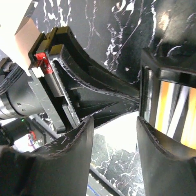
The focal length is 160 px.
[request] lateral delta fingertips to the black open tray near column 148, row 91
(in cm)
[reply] right by 3.3
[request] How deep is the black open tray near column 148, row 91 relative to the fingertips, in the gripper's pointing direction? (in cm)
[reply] 2.7
